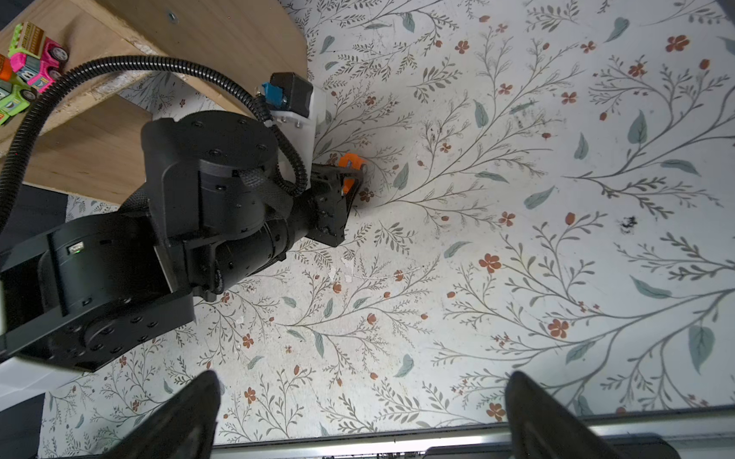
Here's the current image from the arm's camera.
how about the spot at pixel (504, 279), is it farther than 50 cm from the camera no
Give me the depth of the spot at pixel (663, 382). about 23.6 cm
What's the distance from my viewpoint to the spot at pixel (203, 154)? about 15.6 cm
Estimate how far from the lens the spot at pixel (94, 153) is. about 49.0 cm
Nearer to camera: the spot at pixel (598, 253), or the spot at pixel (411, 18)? the spot at pixel (598, 253)
